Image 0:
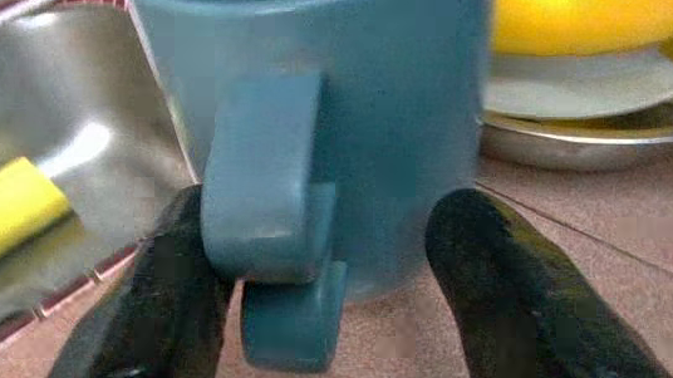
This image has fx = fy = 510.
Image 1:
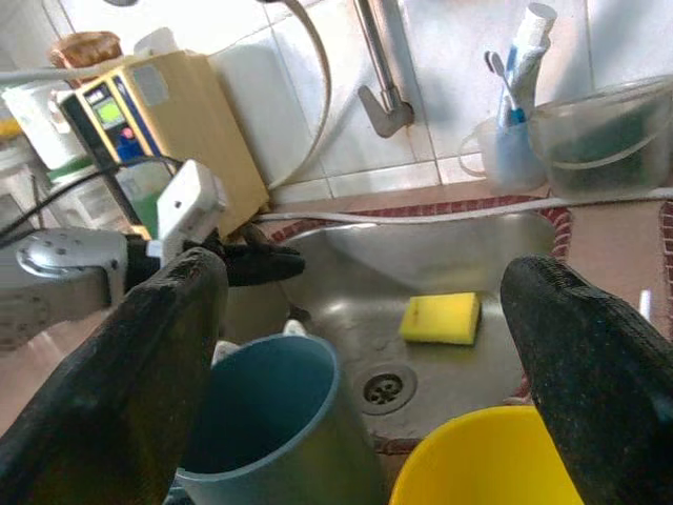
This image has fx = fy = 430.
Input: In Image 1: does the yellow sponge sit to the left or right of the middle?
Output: Right.
